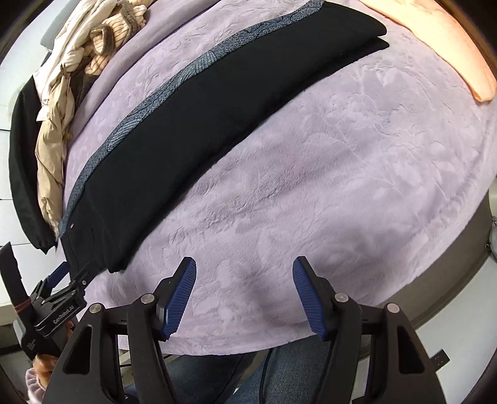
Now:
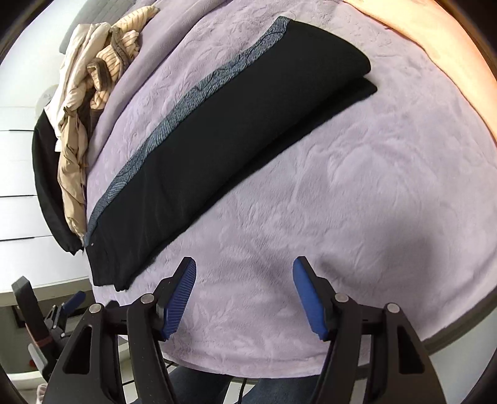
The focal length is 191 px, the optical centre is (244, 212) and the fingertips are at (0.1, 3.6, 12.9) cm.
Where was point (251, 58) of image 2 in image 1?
[295, 18]
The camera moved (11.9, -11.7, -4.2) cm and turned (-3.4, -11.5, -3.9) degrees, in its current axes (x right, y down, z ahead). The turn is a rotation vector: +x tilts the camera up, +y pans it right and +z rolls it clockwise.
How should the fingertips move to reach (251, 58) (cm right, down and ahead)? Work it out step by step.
Same point in image 1: (295, 18)
Lens distortion: too large to triangulate
Depth ≈ 16.8 cm
Right of the camera ≈ 0.8 cm
Down from the camera ≈ -17.8 cm
From the fingertips = (right, down, depth) - fingertips = (0.8, -17.8, 16.8) - (0.1, 3.6, 12.9) = (0.7, -21.4, 3.9) cm
Between the fingers? no
